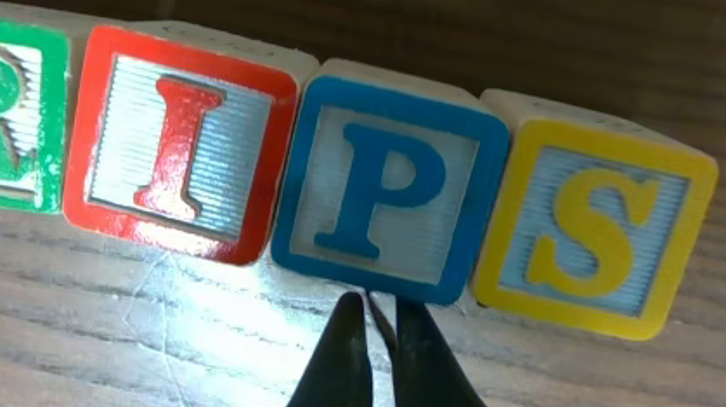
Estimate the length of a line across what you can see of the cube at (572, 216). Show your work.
Physical size ≈ 3.0 cm
Edges: (498, 198), (691, 246)
Size in the image = √((691 − 498)² + (246 − 198)²) = 199 px
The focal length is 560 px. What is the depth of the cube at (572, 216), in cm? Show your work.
Depth = focal length × physical size ÷ size in the image = 560 × 3.0 ÷ 199 = 8.4 cm
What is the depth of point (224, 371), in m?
0.121
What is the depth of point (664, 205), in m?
0.080
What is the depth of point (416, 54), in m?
0.107
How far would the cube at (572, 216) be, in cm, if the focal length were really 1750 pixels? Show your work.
Depth = focal length × physical size ÷ size in the image = 1750 × 3.0 ÷ 199 = 26.4 cm
